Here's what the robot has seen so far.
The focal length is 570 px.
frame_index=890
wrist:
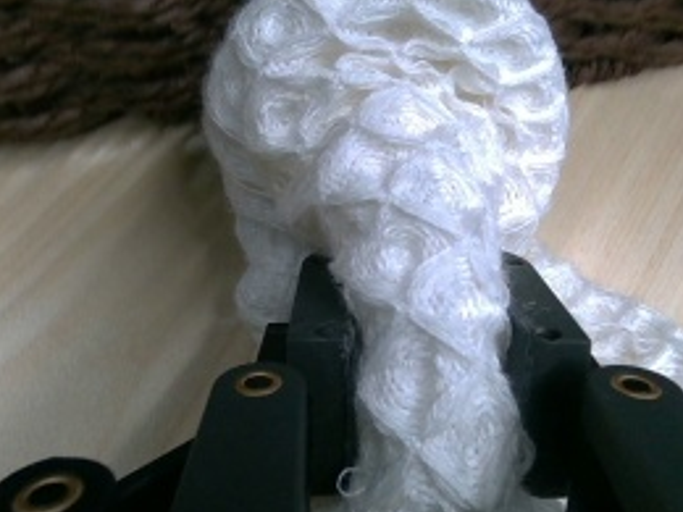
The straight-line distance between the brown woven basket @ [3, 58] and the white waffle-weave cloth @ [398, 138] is 7 cm.
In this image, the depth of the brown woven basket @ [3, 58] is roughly 10 cm.
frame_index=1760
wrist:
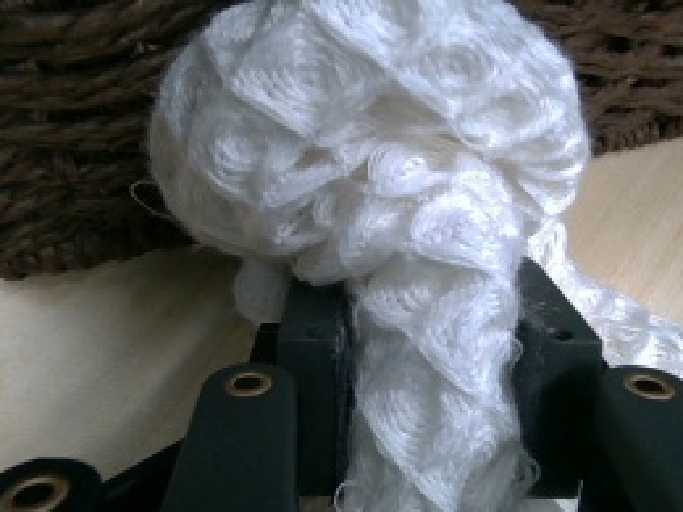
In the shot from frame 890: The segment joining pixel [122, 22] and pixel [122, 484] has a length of 8 cm.
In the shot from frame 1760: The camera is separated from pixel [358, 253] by 7 cm.
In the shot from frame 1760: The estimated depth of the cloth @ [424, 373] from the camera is 7 cm.
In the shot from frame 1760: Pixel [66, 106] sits 8 cm from the camera.
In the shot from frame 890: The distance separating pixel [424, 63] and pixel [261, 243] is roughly 4 cm.
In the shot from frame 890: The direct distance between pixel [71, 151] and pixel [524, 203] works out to 10 cm.
